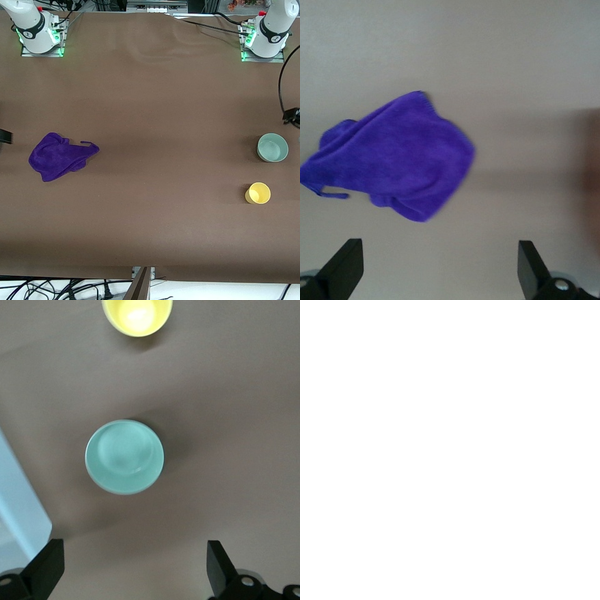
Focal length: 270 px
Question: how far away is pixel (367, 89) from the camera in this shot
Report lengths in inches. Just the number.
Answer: 15.2

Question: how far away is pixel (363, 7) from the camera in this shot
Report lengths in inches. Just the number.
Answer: 14.0

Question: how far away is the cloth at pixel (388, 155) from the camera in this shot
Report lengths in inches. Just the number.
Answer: 15.7

